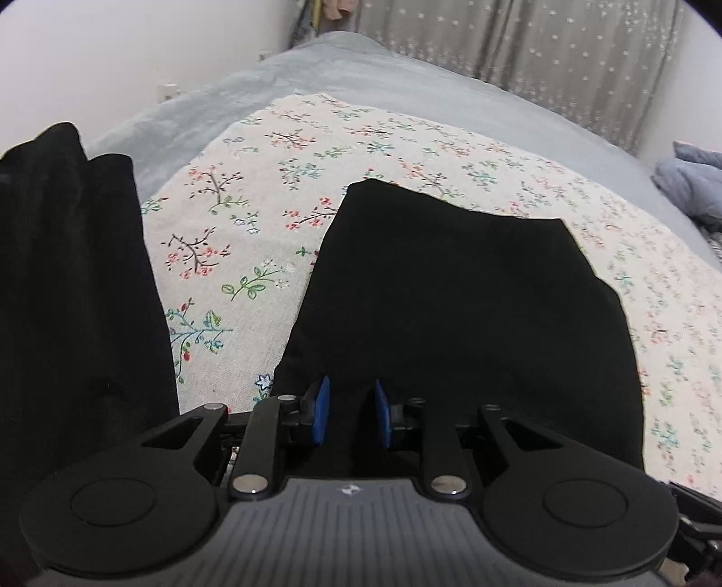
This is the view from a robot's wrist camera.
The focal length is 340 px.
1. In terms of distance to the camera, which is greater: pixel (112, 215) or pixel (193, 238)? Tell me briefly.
pixel (193, 238)
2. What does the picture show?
A gripper with blue-tipped fingers is in front of black fabric lying on a white floral cloth, with more black fabric at the left and patterned curtains behind.
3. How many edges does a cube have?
A cube has 12 edges.
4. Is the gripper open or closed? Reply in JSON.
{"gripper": "open"}
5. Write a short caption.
A robot gripper reaches toward dark cloth on a floral-covered bed.
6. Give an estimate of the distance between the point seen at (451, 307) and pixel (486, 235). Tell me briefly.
The distance is about 0.078 meters.
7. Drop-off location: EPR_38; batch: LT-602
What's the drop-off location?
The drop-off location is EPR_38.
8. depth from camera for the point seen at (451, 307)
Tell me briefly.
Approximately 0.192 meters.
